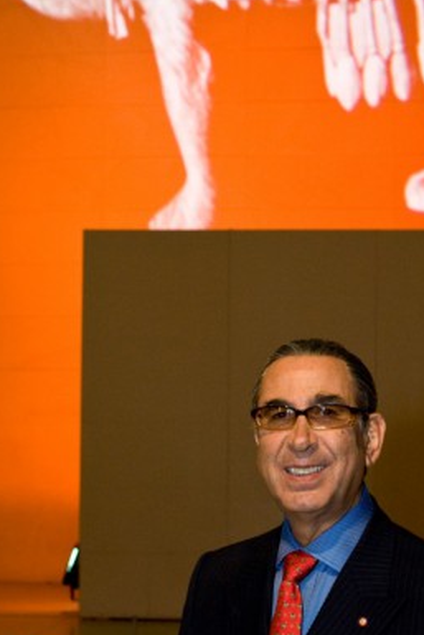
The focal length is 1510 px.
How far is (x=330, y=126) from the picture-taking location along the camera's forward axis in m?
17.7

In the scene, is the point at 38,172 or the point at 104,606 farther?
the point at 38,172

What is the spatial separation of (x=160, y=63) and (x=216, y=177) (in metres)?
1.53

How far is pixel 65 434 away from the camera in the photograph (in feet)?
58.9

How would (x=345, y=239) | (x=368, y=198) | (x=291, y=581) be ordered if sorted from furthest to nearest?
(x=368, y=198), (x=345, y=239), (x=291, y=581)

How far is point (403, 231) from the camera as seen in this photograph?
12303 millimetres

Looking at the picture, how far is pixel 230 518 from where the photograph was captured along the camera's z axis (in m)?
12.4

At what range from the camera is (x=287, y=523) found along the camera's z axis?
2791 mm

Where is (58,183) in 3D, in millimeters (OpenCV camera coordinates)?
(-1838, -1601, 18119)

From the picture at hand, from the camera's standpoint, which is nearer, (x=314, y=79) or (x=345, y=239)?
(x=345, y=239)

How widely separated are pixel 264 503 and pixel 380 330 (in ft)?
5.55

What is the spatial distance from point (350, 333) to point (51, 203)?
6797 millimetres

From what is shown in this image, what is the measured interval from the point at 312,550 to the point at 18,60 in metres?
16.1

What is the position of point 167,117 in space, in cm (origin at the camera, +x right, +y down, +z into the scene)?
(-53, -238, 1798)

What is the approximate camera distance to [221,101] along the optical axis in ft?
58.9

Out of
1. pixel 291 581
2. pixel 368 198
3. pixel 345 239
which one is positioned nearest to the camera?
pixel 291 581

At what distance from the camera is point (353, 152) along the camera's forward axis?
57.9ft

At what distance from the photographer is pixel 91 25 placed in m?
18.2

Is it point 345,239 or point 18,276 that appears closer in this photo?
point 345,239

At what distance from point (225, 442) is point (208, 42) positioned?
7081 mm

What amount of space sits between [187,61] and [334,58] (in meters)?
1.75

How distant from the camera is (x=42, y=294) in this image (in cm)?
1811

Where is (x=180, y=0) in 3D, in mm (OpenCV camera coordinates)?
(-375, -3796, 18096)
